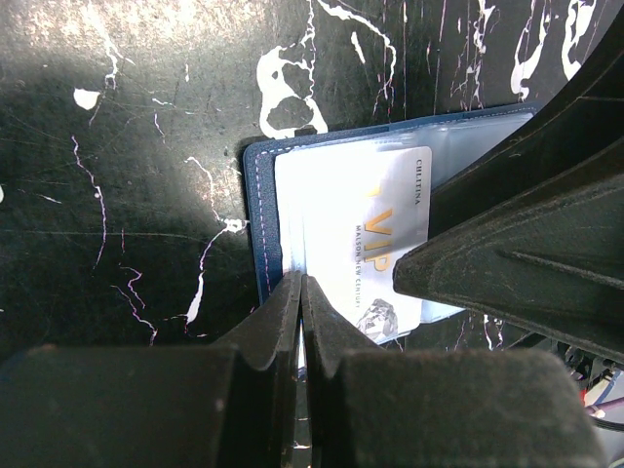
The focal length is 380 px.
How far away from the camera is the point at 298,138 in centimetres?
13.6

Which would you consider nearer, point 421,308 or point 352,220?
point 352,220

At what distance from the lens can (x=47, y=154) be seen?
0.102 m

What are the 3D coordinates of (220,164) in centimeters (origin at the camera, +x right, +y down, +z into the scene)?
(-2.8, -2.4, 12.6)

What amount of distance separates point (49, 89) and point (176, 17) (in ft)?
0.129

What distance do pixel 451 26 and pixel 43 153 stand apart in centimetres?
15.4

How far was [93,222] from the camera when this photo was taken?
0.113m

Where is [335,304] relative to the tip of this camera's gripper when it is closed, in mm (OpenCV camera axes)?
(15, 9, 7)

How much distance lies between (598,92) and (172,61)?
5.44 inches

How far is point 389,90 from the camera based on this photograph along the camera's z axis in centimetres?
14.9

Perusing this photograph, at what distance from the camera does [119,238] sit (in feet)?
0.386

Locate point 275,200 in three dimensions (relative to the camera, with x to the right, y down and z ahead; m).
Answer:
(-0.010, -0.013, 0.135)

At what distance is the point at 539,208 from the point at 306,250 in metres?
0.077

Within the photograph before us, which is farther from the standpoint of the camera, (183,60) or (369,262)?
(369,262)

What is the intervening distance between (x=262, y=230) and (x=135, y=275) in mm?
45

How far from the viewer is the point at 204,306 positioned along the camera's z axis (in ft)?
0.457

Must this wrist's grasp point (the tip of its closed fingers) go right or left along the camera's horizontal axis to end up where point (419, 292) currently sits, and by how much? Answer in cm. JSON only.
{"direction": "right", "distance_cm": 4.2}

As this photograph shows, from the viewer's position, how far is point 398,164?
146 mm

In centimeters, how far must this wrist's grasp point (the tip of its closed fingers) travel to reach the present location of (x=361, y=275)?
2.6

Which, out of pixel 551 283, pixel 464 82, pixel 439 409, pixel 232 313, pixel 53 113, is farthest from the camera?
pixel 464 82

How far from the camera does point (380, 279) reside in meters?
0.161

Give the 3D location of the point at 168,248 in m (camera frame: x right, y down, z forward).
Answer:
(-0.045, 0.004, 0.126)

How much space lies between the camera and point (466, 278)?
126 mm

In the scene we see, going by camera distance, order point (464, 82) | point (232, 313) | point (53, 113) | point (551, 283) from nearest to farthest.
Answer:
point (53, 113), point (551, 283), point (232, 313), point (464, 82)

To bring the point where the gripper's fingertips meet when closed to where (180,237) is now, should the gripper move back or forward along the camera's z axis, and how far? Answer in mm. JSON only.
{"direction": "back", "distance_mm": 22}

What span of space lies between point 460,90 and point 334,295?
10.6cm

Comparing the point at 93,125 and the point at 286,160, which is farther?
the point at 286,160
